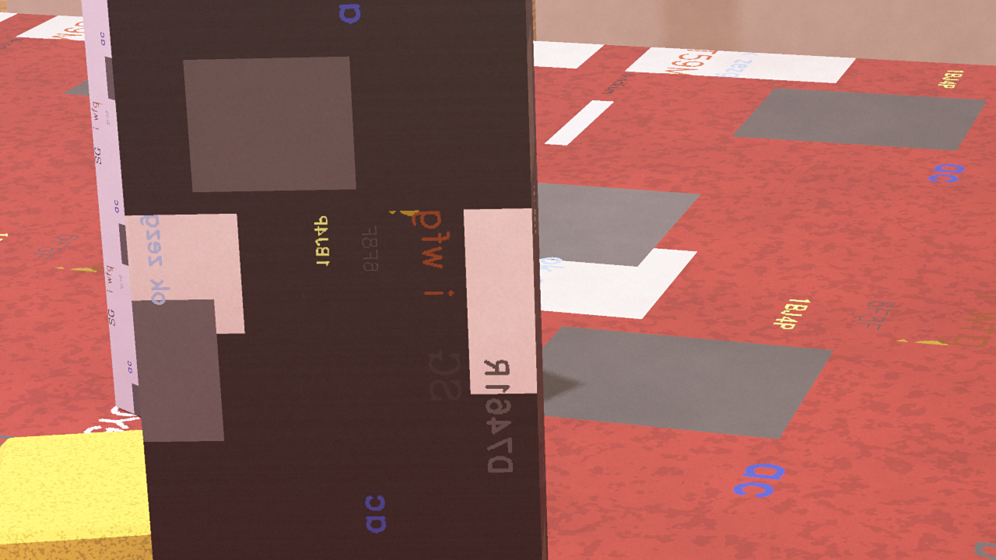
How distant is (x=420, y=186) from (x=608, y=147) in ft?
1.657

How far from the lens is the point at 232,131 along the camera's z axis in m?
0.556

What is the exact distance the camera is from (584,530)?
0.722 metres

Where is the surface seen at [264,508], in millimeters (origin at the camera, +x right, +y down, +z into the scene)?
(-51, 49, 585)

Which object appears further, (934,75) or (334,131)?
(934,75)

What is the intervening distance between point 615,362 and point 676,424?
54mm

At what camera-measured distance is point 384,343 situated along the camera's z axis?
571mm

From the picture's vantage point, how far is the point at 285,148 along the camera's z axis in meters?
0.557

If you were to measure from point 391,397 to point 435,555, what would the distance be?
0.124ft

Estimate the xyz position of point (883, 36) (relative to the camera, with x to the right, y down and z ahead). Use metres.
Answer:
(0.637, -0.402, 4.461)

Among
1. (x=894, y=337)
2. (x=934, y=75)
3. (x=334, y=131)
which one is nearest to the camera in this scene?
(x=334, y=131)

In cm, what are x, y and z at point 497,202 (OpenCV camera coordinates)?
(0.0, -1.6, 55.9)

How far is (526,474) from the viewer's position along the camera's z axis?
57.9cm

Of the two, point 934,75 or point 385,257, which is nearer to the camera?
point 385,257

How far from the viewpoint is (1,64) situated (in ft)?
3.975

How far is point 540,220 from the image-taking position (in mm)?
975

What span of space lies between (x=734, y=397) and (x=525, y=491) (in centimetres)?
23.7

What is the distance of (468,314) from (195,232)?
6.0 cm

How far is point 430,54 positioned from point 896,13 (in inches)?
156.75

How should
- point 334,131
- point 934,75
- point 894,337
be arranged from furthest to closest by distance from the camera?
point 934,75
point 894,337
point 334,131

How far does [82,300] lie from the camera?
0.909 m

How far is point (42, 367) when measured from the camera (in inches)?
33.49

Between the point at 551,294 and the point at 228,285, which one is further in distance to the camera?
the point at 551,294
